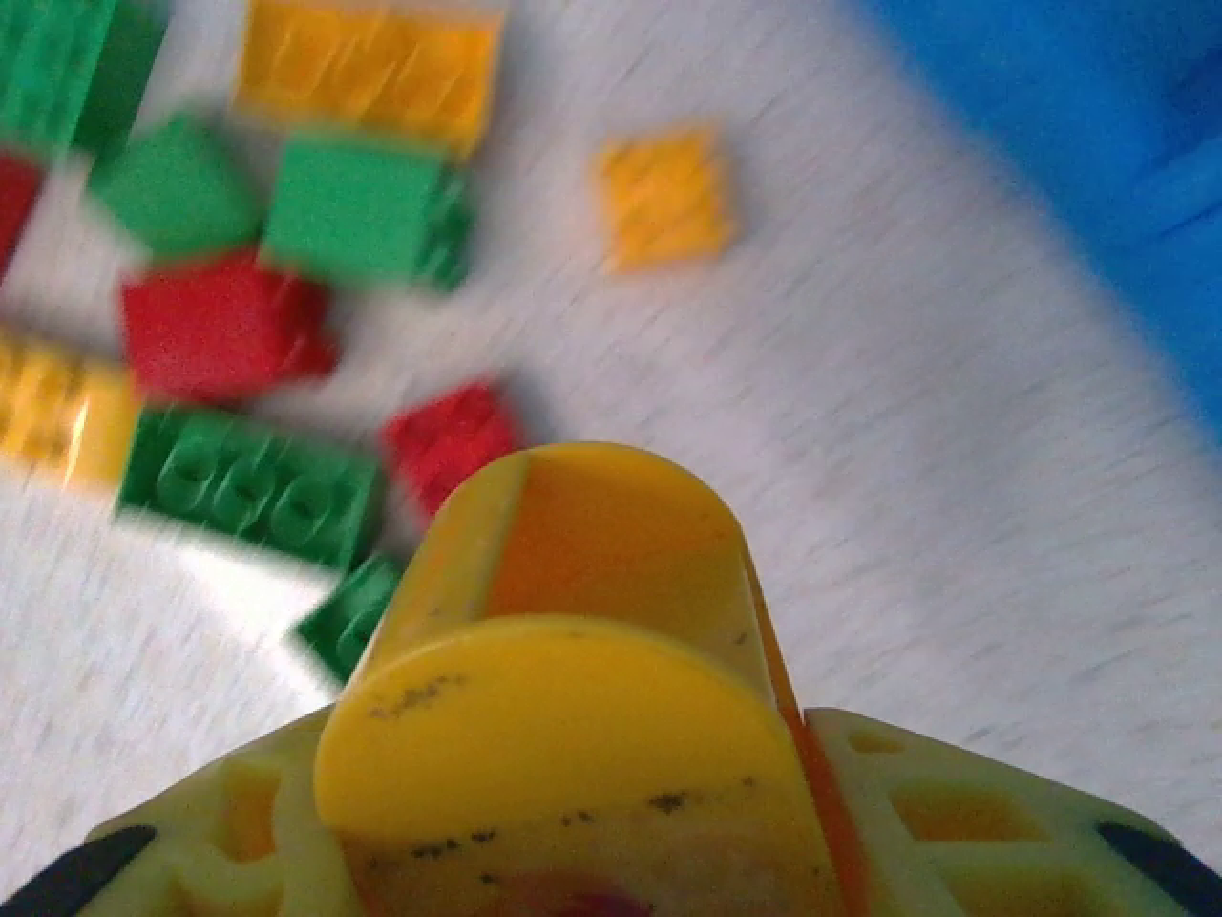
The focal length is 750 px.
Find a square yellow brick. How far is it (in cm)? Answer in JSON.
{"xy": [663, 182], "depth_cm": 19.0}
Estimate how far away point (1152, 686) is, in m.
0.218
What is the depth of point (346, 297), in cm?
21.2
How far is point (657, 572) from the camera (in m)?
0.070
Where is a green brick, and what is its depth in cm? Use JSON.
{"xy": [298, 497], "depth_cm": 19.6}
